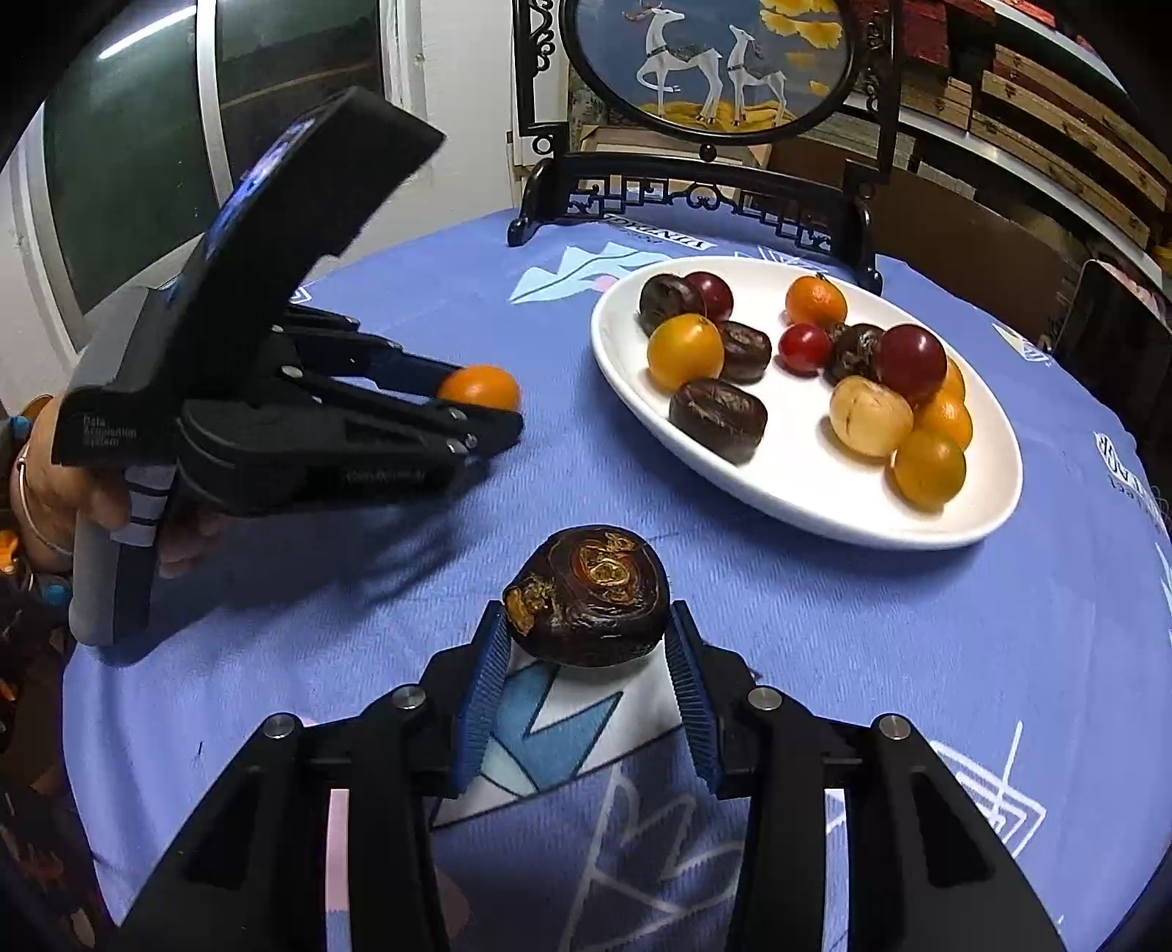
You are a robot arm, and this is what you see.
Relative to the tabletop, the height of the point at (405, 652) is 0 in.
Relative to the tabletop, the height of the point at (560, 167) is 3 in.
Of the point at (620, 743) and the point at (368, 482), the point at (368, 482) is higher.
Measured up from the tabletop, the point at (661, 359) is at 1 in.
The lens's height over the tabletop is 6 in.
